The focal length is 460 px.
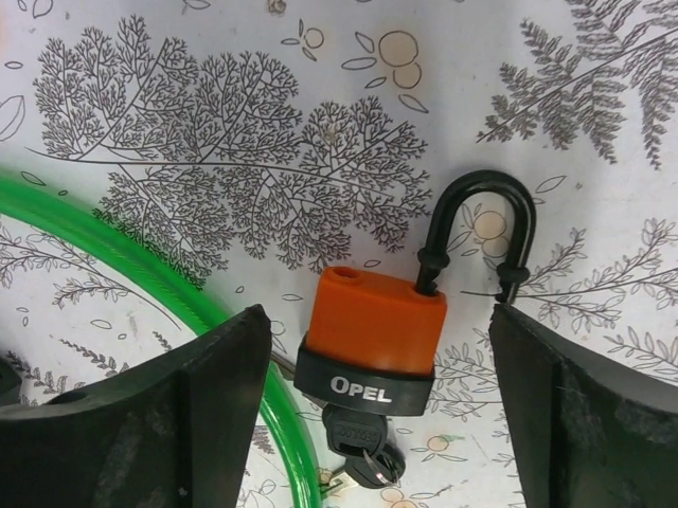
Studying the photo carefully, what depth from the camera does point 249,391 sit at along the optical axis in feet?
0.42

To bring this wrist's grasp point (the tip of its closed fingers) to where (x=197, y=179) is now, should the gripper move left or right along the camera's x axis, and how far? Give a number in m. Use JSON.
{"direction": "left", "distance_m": 0.060}

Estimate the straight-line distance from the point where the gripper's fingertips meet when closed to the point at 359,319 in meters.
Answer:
0.009

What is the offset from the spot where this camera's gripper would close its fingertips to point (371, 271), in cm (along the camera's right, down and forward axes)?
(-0.2, -1.4, 0.9)

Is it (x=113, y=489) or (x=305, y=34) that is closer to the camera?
(x=113, y=489)

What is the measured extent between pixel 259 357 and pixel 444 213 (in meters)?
0.07

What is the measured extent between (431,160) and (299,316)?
7.5 cm

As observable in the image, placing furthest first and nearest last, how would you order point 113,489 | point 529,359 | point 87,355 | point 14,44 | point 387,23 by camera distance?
point 87,355, point 14,44, point 387,23, point 529,359, point 113,489

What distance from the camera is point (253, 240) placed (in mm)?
163

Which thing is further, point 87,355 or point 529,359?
point 87,355

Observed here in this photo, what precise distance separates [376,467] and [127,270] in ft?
0.39

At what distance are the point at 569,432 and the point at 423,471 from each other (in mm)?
119

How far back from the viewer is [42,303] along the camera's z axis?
0.19 meters

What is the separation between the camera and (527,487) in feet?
0.36

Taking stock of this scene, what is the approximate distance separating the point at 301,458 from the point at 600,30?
182 mm

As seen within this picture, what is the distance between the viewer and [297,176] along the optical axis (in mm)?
151

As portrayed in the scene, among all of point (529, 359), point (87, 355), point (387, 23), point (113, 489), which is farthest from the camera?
point (87, 355)

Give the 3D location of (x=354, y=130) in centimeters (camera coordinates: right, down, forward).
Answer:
(0.5, -3.8, 14.2)

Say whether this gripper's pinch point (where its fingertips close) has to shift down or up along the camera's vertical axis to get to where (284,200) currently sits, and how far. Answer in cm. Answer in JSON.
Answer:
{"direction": "up", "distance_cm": 3.8}

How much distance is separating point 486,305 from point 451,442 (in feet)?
0.21

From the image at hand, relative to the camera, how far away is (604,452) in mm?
70

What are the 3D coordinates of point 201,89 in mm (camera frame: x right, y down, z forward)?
(-42, -51, 147)

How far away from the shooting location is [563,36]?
12.0cm

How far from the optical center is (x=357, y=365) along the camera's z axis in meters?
0.15

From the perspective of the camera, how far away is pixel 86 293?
0.19 meters

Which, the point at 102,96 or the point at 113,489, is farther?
the point at 102,96

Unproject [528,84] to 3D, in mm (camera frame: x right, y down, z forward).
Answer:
(54, -49, 126)
